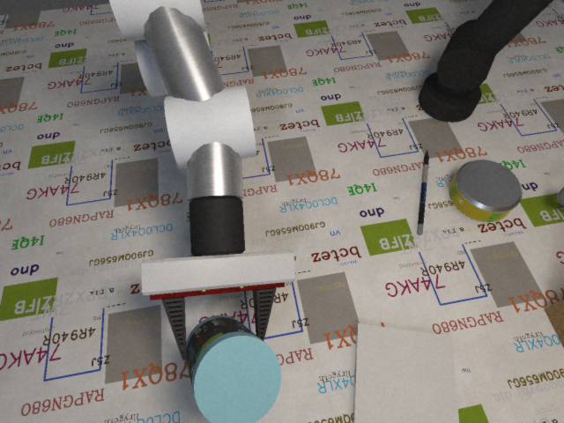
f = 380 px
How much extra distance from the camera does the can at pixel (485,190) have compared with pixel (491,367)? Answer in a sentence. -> The gap is 7.7 cm.
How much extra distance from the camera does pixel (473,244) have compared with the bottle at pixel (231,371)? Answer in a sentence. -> The gap is 21.5 cm.
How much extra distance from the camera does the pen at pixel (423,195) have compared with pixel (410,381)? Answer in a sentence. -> The gap is 12.2 cm.
